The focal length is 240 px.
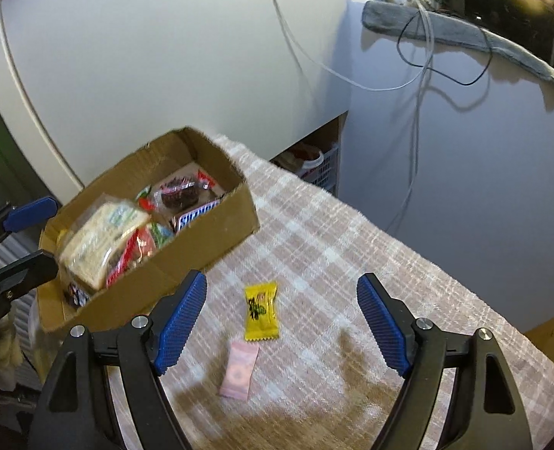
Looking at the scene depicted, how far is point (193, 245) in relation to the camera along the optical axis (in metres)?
0.185

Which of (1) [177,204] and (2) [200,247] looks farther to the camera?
(1) [177,204]

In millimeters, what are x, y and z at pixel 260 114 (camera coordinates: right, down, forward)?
(-32, -210, 415)

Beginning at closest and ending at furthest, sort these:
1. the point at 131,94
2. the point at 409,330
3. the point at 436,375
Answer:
the point at 436,375 → the point at 409,330 → the point at 131,94

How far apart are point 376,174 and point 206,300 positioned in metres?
0.642

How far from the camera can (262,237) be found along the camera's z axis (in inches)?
9.12

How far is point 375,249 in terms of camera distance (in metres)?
0.203

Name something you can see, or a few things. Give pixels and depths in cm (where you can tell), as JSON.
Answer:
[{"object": "white curved panel", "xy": [144, 66], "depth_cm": 22.3}, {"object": "pink sachet", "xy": [240, 369], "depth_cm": 15.6}, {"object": "yellow candy", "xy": [261, 312], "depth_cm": 17.9}, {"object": "cardboard box", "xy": [202, 239], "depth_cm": 18.7}, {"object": "basket", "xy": [317, 162], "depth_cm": 64.5}, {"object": "checked cloth", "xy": [355, 277]}]

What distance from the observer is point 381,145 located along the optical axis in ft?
1.927

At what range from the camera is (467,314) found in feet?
0.485

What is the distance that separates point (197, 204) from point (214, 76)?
21.1cm

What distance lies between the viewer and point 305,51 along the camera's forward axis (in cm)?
37.9

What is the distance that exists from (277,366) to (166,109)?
34.4cm

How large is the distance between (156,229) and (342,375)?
0.217 meters

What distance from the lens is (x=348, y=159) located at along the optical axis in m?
0.728

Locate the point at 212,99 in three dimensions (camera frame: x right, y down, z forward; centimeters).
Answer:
(-10.5, -19.9, 32.9)

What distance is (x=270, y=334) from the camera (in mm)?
172

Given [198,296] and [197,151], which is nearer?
[198,296]
